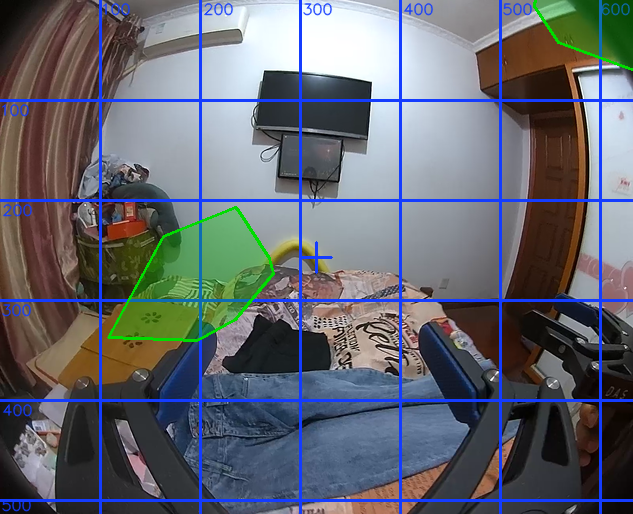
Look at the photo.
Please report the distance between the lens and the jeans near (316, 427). 0.33 m
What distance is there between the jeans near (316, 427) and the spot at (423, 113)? 1.94 m
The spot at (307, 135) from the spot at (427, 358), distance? 1.55 m
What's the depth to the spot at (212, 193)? 1.52 m
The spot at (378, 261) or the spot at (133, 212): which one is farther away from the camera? the spot at (378, 261)
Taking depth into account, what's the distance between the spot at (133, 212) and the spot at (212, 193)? 0.56 m
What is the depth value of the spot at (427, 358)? 0.10 m
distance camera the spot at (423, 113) 1.47 m
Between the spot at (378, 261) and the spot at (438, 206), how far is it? 0.66 m
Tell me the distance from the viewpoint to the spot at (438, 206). 1.70 m
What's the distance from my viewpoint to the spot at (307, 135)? 1.41 m
